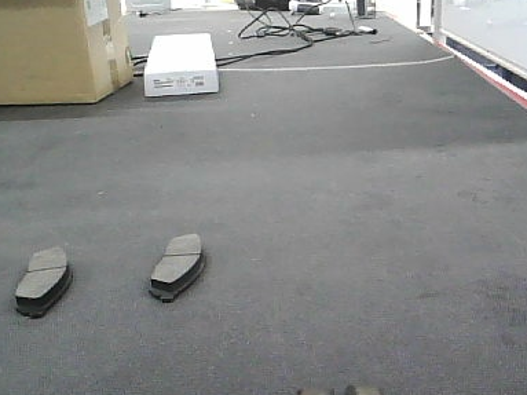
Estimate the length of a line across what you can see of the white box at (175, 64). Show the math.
Real size ≈ 14.0 cm
Edges: (146, 66), (215, 63)
Size in pixels = √((215 − 146)² + (66 − 63)²) = 69 px
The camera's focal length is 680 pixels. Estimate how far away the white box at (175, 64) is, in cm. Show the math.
Distance = focal length × real size ÷ size in pixels = 680 × 14.0 ÷ 69 = 138.0 cm
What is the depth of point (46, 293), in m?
0.505
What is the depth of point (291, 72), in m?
1.568
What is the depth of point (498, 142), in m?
0.958
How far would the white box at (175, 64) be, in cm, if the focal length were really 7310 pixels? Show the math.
Distance = focal length × real size ÷ size in pixels = 7310 × 14.0 ÷ 69 = 1483.2 cm
